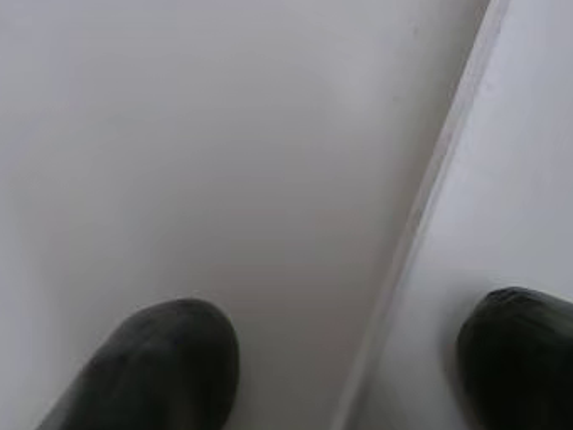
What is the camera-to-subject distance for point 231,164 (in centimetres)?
13.7

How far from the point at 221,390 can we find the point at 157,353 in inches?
0.59

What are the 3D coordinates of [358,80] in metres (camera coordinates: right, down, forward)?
(0.013, -0.025, 0.133)

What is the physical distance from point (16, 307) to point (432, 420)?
0.081 metres

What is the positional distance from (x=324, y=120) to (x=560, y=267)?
5.1cm

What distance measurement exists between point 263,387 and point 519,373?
38 millimetres

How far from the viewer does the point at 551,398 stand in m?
0.075

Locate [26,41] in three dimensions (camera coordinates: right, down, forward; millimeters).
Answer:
(-66, -44, 181)

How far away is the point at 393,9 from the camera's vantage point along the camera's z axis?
0.138 meters

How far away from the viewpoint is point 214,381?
0.277ft

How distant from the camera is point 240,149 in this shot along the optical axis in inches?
5.38

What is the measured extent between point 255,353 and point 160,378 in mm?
39

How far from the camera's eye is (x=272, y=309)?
115 mm

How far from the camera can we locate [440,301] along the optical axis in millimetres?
110

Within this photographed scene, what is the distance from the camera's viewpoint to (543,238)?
10.8cm

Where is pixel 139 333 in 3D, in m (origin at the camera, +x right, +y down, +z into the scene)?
(-0.018, 0.014, 0.084)

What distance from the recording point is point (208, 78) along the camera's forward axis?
0.145m

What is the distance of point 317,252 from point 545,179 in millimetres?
39
